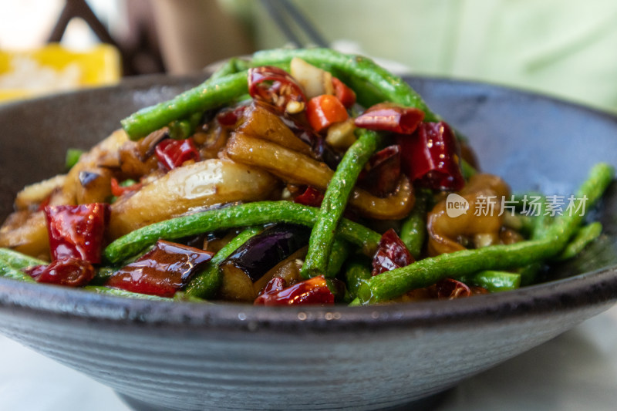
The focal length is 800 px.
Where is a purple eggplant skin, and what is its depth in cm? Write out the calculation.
Location: (268, 249)
Edges: (224, 270), (309, 228)
Span in the image = sqrt((309 - 224)^2 + (270 - 228)^2) = 95 px
True span ≈ 3.0 cm
Depth = focal length * true span / span in the image = 800 * 3.0 / 95 = 25.3 cm
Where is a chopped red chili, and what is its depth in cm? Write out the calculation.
Location: (390, 118)
Edges: (355, 118), (423, 118)
Span in the image = 423 - 355 = 68 px
True span ≈ 2.3 cm
Depth = focal length * true span / span in the image = 800 * 2.3 / 68 = 27.1 cm
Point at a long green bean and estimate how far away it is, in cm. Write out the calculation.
Location: (231, 222)
Edges: (106, 247), (377, 234)
Span in the image = sqrt((377 - 106)^2 + (247 - 234)^2) = 271 px
True span ≈ 8.6 cm
Depth = focal length * true span / span in the image = 800 * 8.6 / 271 = 25.4 cm
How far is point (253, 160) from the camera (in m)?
0.26
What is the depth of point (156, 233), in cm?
25.3
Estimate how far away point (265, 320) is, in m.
0.18
